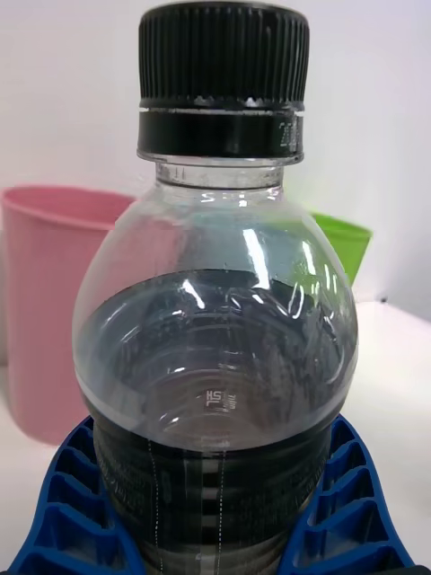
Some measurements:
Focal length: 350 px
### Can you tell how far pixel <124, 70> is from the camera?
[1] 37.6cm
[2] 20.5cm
[1] 37.6cm

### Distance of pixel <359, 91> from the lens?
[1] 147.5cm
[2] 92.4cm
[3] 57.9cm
[3] 57.9cm

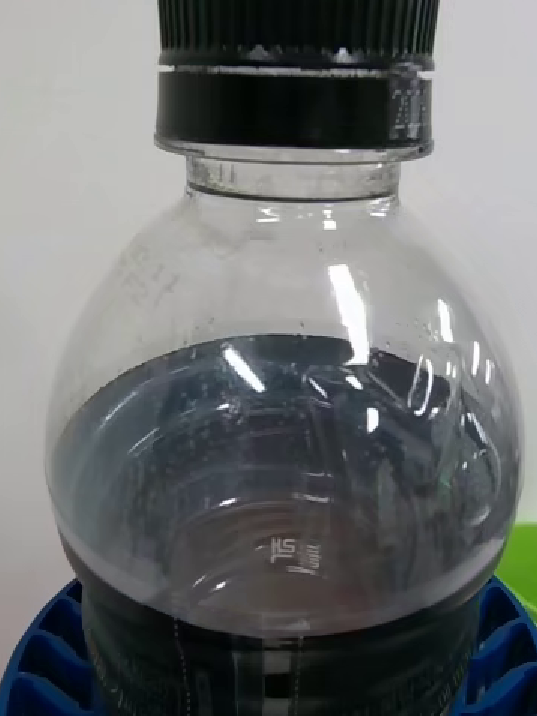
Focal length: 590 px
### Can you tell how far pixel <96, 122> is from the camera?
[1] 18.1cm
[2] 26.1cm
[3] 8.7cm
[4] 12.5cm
[2] 26.1cm

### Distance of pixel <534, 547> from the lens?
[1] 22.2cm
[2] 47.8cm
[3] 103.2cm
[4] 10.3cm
[2] 47.8cm

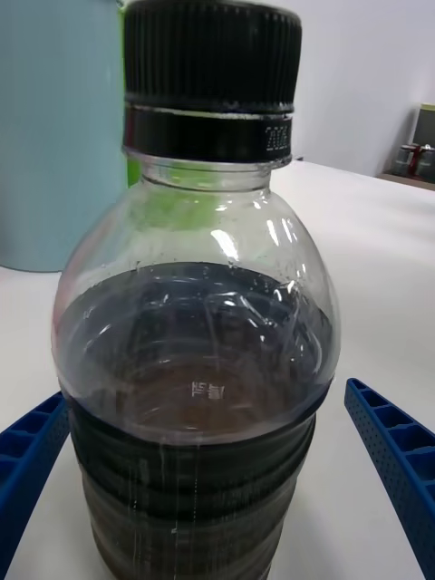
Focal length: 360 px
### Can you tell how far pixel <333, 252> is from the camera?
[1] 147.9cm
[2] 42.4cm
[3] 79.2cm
[2] 42.4cm

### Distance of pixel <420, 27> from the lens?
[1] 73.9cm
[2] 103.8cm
[2] 103.8cm

